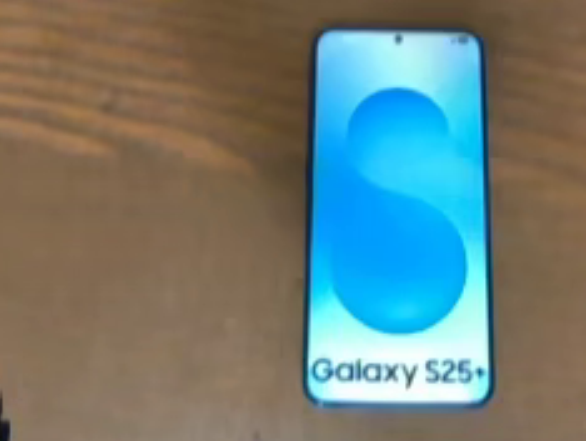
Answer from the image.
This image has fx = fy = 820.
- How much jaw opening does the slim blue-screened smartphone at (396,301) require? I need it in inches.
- ~2.8 inches.
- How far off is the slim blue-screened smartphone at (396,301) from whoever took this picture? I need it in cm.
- ~32.6 centimeters.
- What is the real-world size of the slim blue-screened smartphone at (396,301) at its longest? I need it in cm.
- ~15.5 centimeters.
